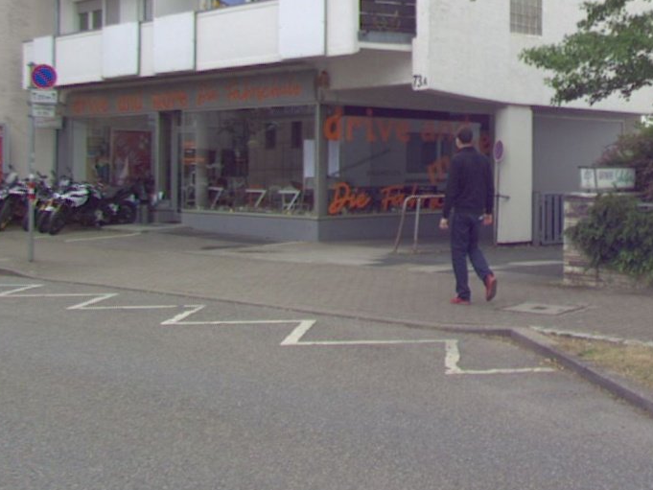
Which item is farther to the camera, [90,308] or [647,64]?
[647,64]

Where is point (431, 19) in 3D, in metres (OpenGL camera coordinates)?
(1.79, 3.79, -16.38)

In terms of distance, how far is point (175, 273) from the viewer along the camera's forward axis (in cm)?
1525

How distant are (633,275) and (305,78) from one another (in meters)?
10.1

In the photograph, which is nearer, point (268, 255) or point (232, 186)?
point (268, 255)

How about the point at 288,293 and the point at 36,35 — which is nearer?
the point at 288,293

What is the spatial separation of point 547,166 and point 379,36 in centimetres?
848

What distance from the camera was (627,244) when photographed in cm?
1062

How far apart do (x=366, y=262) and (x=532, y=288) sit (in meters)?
4.11

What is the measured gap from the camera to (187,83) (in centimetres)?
2234

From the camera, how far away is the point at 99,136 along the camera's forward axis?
27424mm

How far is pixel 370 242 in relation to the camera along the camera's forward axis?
1951 centimetres

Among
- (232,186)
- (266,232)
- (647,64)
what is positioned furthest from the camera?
(232,186)

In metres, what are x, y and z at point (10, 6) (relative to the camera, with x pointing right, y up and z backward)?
(-8.00, 6.11, -26.84)

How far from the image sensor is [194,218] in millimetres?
22479

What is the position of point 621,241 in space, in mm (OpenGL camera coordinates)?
(3362, 14, -10633)

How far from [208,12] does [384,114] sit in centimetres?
408

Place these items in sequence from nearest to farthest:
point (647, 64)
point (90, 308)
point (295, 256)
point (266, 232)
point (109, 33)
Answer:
point (90, 308), point (647, 64), point (295, 256), point (266, 232), point (109, 33)

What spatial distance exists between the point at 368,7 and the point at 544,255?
5.19 metres

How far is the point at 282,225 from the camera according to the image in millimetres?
20077

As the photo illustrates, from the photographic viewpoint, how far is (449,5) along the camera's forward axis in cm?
1660

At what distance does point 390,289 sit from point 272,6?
8.13 m

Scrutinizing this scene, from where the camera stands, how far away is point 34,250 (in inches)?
777
